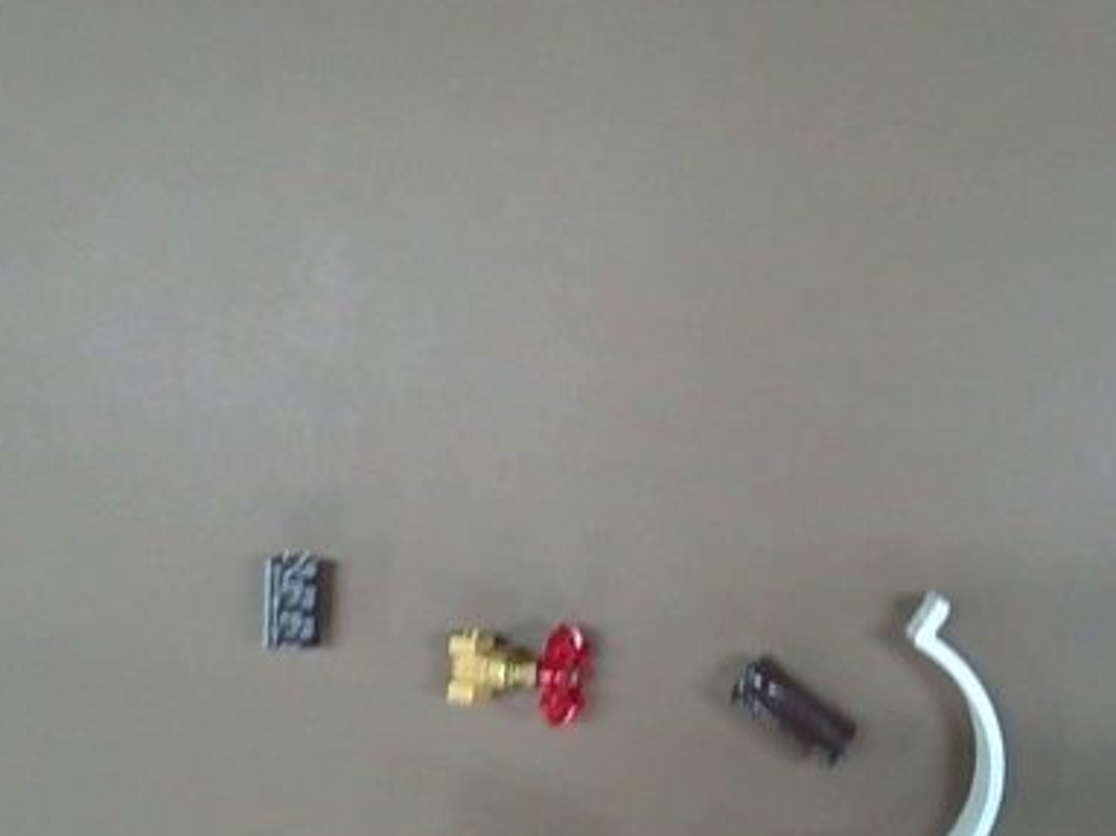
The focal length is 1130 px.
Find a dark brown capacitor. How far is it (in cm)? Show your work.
Location: (791, 709)
Endpoints: (739, 670), (847, 749)
Size in pixels = √((847 − 739)² + (749 − 670)²) = 134 px
Real size ≈ 6.8 cm
Distance = focal length × real size / size in pixels = 1130 × 6.8 / 134 = 57.3 cm
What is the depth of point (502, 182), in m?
0.582
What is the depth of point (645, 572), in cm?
59.7
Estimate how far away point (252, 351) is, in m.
0.595
